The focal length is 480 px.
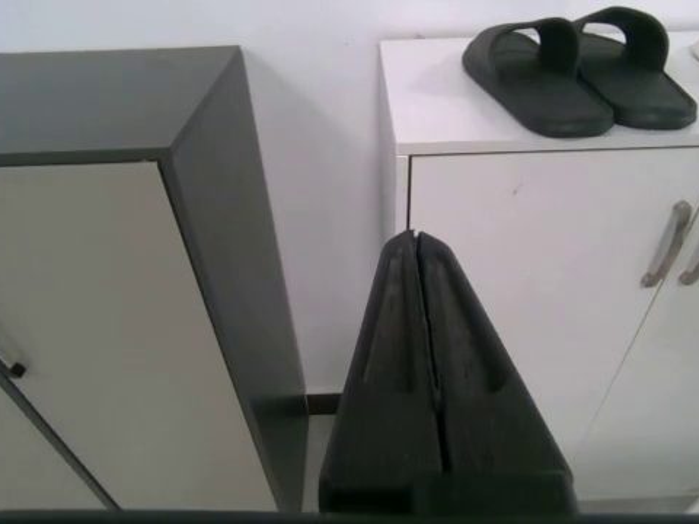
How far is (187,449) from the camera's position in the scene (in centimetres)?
50.8

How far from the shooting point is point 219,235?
382 millimetres

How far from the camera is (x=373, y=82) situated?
48.0 centimetres

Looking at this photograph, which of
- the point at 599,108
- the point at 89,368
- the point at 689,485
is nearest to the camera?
the point at 599,108

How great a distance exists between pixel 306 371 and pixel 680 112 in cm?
63.3

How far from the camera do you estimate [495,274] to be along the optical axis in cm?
35.1

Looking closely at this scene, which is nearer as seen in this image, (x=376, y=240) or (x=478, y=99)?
(x=478, y=99)

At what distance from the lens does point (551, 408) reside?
0.475 m

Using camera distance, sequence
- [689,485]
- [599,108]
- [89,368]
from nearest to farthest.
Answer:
[599,108] < [89,368] < [689,485]

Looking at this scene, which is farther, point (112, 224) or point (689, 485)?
point (689, 485)

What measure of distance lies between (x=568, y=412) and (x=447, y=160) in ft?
1.086

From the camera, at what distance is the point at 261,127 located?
51.0 centimetres

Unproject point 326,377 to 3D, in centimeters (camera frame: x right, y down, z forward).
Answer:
(-3.6, 19.3, 79.6)

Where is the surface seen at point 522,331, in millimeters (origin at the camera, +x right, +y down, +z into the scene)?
(146, 58, 393)

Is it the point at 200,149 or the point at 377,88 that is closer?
the point at 200,149

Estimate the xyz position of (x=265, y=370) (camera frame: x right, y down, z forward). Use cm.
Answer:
(-9.2, 12.0, 53.1)

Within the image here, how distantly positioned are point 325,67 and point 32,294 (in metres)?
0.319

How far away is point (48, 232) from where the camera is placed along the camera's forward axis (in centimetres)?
32.5

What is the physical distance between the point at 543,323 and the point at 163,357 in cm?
32.1

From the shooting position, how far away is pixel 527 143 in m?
0.285

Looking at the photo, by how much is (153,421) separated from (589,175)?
1.444 feet

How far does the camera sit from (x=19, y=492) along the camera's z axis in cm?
56.1

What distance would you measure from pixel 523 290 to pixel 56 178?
0.328 metres
